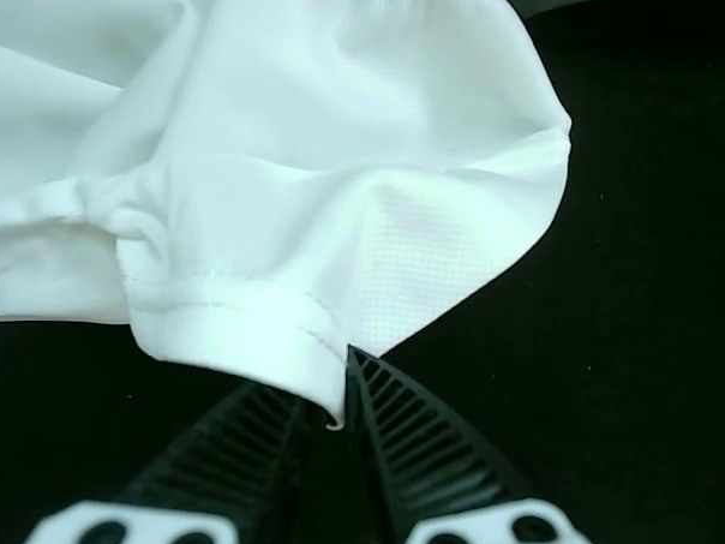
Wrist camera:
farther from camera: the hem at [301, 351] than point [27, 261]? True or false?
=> false
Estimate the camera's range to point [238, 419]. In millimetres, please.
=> From the lens, point [238, 419] is about 103 mm away.
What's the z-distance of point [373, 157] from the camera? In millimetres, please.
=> The range from the camera to point [373, 157] is 170 mm.
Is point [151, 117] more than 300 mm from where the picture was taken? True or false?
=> false
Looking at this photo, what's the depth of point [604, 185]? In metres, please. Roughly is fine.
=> Along the camera's viewing axis, point [604, 185] is 0.19 m out.
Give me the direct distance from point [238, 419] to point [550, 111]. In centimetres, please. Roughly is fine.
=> Point [238, 419] and point [550, 111] are 13 cm apart.
